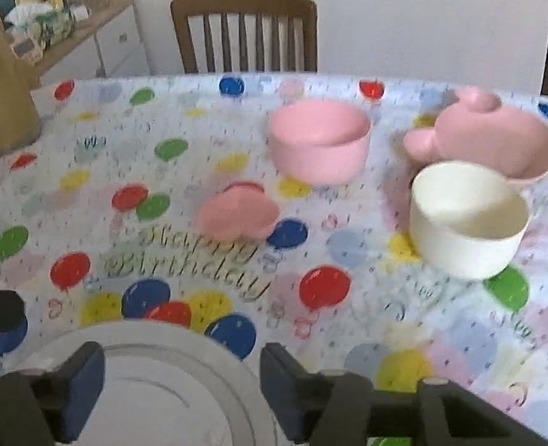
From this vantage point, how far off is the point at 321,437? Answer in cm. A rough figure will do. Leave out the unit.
7
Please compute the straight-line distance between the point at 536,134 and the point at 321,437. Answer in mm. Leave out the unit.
604
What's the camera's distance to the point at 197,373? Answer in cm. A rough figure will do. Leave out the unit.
30
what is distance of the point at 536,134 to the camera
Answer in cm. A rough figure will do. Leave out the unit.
54
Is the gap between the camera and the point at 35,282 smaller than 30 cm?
No
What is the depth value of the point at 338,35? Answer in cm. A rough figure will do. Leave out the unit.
133
